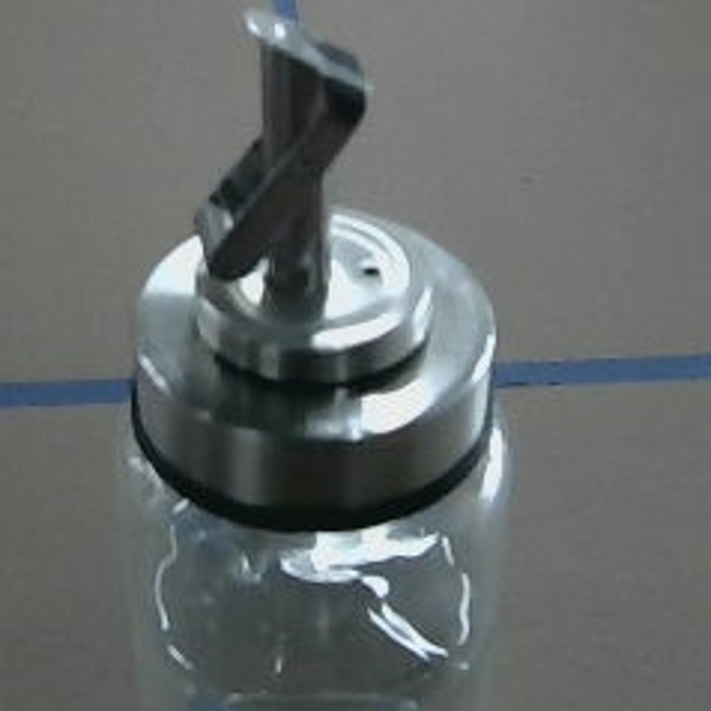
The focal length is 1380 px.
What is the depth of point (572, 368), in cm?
42.6
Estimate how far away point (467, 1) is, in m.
0.614
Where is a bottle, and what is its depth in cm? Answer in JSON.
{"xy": [318, 443], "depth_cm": 17.6}
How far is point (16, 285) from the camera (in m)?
0.453
